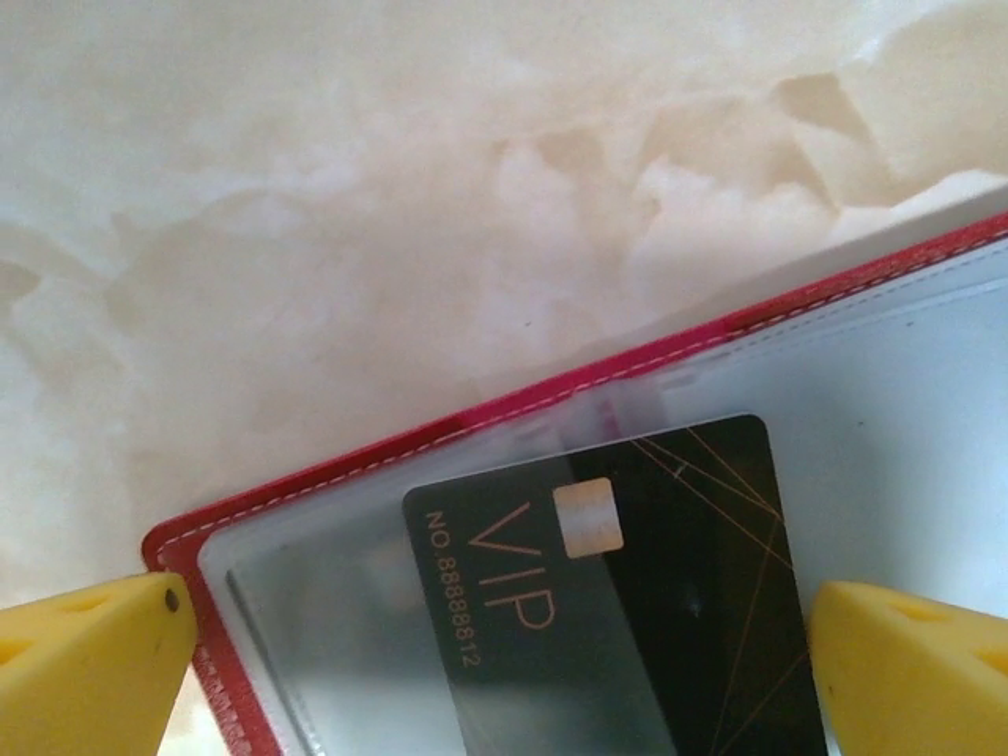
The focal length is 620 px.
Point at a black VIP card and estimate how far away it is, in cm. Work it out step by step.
Position in the image: (610, 591)
Edges: (441, 651), (794, 583)
Apparent size = √((794 − 441)² + (651 − 583)²) = 359 px
Actual size ≈ 5.3 cm
Depth = focal length × actual size / apparent size = 620 × 5.3 / 359 = 9.2 cm
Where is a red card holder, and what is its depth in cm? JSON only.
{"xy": [873, 369], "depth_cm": 9.2}
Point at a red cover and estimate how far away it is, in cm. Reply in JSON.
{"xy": [174, 544], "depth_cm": 10.6}
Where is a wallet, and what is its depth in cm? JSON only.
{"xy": [578, 566], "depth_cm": 9.1}
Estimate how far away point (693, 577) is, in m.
0.090
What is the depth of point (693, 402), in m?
0.095
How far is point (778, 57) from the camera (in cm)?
9.0
